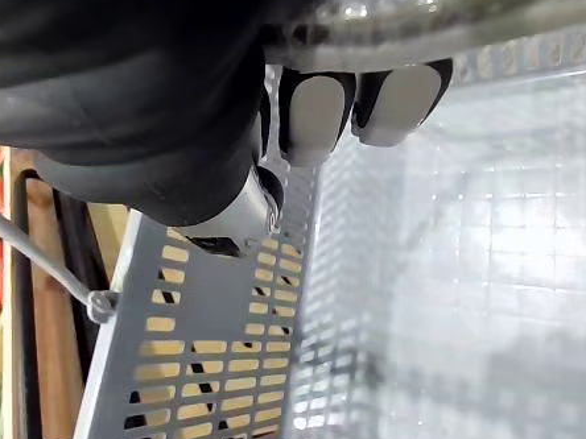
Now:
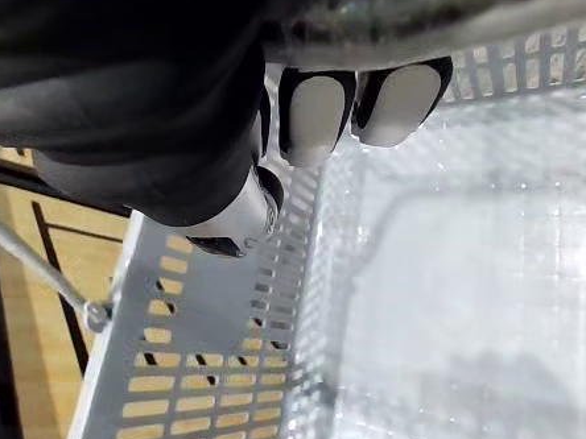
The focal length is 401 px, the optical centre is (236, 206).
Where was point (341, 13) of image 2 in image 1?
on the gripper
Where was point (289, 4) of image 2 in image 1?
on the gripper
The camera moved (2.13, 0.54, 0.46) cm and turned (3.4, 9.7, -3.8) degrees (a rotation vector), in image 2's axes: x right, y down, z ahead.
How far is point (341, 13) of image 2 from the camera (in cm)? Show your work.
In image 1: it moves with the camera, so can't triangulate
Estimated depth ~ 6.4 cm
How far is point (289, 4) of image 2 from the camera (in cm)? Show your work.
In image 1: it moves with the camera, so can't triangulate
Estimated depth ~ 6.5 cm
